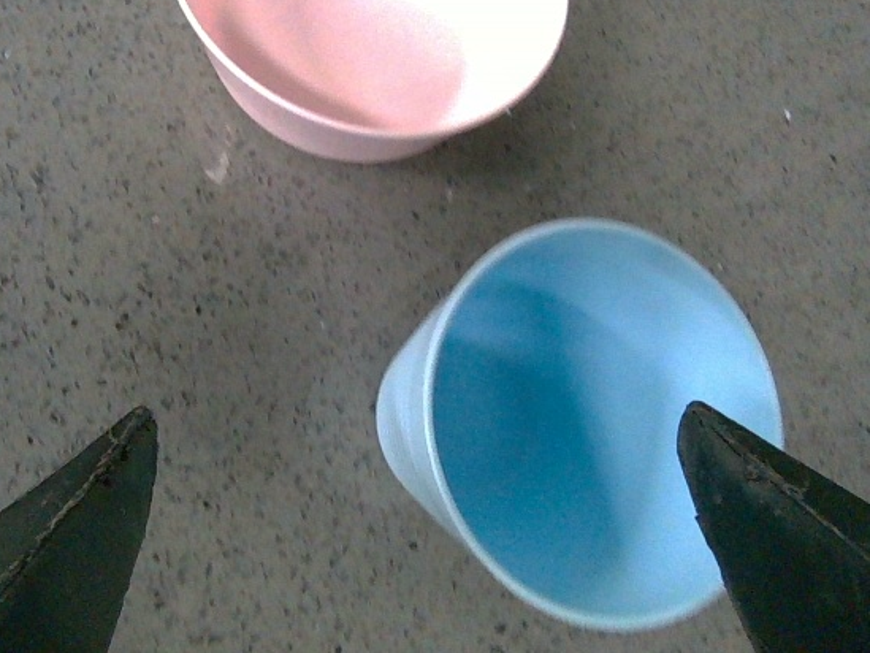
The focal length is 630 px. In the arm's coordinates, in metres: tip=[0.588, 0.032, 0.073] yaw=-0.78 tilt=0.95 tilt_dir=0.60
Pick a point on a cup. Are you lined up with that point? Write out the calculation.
Cup: at (533, 400)
Where the gripper would land if it went straight down: (306, 475)
Gap right in the picture: about 0.069 m
Gap up in the picture: about 0.024 m
Picture right, in the arm's axes = (cos(yaw), sin(yaw)) = (cos(-0.78), sin(-0.78)) = (0.711, -0.703)
Picture up, in the arm's axes = (-sin(yaw), cos(yaw)) = (0.703, 0.711)
Move = gap right * picture right + gap up * picture up = 0.069 * (0.711, -0.703) + 0.024 * (0.703, 0.711) = (0.066, -0.031) m
Target = tip + move = (0.588, 0.032) + (0.066, -0.031) = (0.654, 0.001) m
Distance to move = sqrt(0.066^2 + (-0.031)^2) = 0.073 m
Lined up (within 0.02 m)? 0.073 >= 0.02, so no
